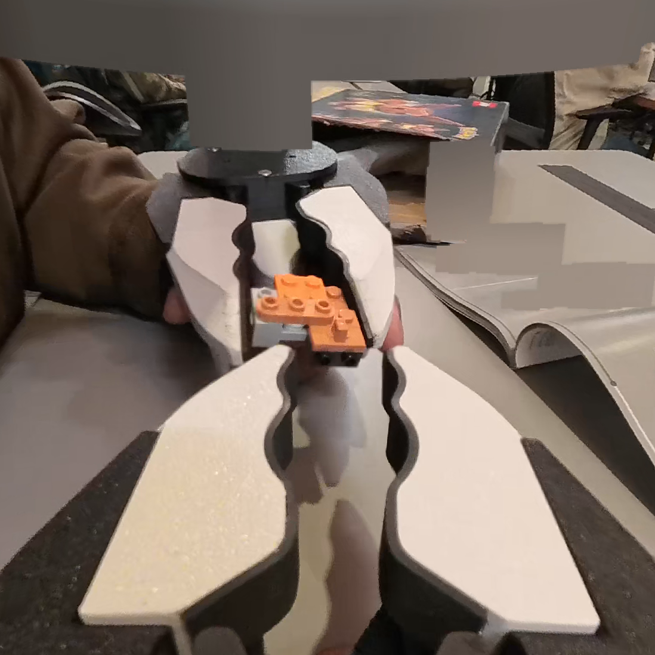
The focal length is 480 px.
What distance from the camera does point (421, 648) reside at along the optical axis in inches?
6.14

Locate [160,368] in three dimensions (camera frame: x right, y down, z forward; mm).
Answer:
(-101, 28, 298)

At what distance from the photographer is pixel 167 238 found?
0.597 feet

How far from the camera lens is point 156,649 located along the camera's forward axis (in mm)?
56

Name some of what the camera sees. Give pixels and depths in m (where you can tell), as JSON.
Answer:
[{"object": "open instruction booklet", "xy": [637, 367], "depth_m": 0.240}, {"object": "lego box", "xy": [407, 113]}]

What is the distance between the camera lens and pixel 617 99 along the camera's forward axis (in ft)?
7.036

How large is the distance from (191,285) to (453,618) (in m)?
0.130

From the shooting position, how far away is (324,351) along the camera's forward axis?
0.463ft

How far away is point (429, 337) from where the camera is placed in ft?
1.090

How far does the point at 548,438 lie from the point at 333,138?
0.447 metres

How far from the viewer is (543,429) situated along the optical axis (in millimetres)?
255

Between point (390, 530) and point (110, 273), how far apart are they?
12.37 inches

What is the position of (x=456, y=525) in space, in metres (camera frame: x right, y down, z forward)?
(0.021, 0.032, 0.072)

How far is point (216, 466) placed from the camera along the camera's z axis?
84mm
